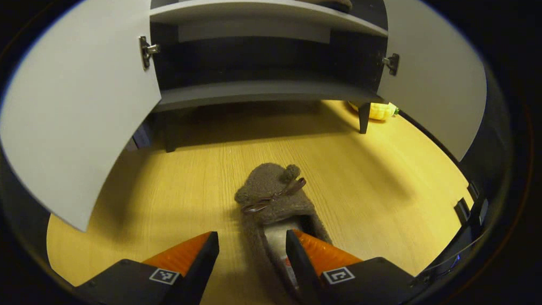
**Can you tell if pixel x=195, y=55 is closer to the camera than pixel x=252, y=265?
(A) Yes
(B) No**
(B) No

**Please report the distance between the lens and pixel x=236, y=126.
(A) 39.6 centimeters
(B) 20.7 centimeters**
(A) 39.6 centimeters

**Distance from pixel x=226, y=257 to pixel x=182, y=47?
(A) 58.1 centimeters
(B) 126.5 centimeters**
(A) 58.1 centimeters

